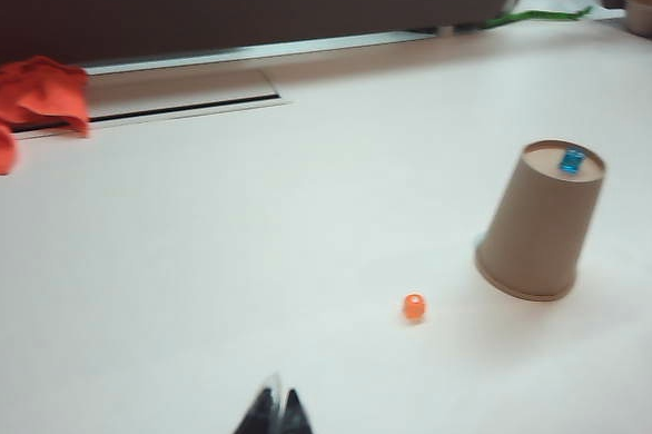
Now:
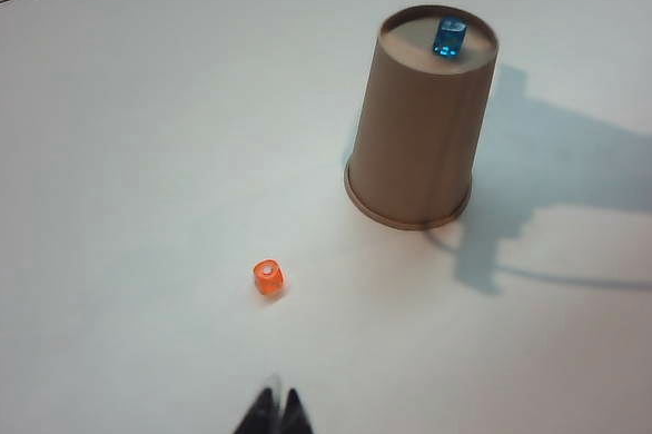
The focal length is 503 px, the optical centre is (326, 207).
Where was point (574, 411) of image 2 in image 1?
out of view
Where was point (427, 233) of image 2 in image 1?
[538, 304]
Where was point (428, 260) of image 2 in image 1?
[538, 323]
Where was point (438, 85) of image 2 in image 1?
[562, 187]
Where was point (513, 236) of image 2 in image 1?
[610, 320]
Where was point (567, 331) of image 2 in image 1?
[650, 392]
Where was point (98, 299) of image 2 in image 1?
[296, 296]
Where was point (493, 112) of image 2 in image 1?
[599, 234]
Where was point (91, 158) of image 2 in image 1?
[295, 212]
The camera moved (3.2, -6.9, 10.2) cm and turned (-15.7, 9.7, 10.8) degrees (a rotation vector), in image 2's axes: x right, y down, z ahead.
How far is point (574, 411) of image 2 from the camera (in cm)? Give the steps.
Same point in image 1: out of view, so can't triangulate
Estimated depth: about 21.4 cm
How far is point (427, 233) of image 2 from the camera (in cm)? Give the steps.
Same point in image 1: (538, 304)
Lens distortion: small
Without the rotation = (538, 304) rotated by (15.7, -9.7, -10.8) degrees = (444, 133)
Shift in y = 133 - 233 = -100 px
Pixels from centre = 133 - 207 = -74 px
Depth = (focal length * move down - pixels from centre * move ahead) / shift = (503 * (-6.9) - (-74) * 10.2) / (-100) = (-3470.7 - (-754.8)) / (-100) = -2715.9 / (-100) = 27.2 cm
